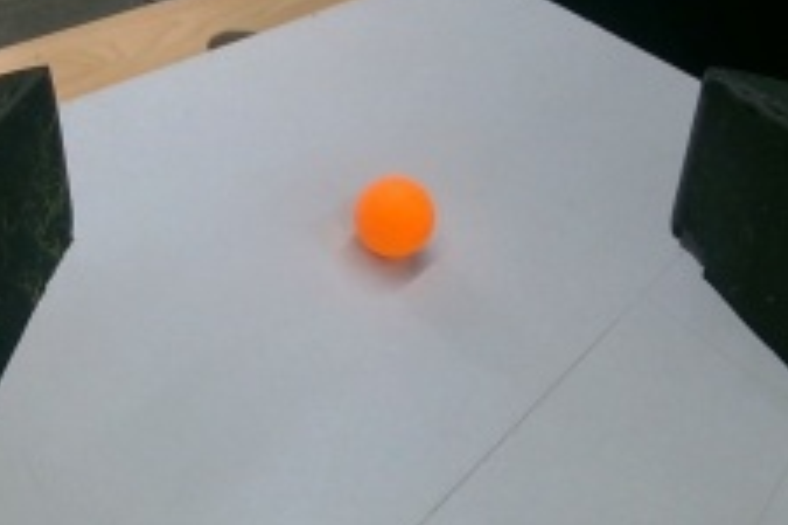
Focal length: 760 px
grip width for the ball (centimetres): 3.9
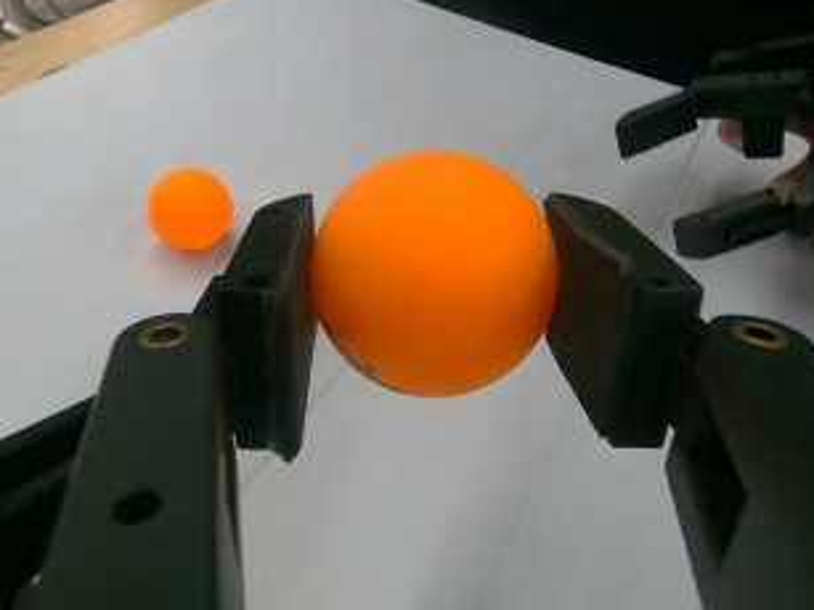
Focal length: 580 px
grip width for the small ball (centimetres): 3.8
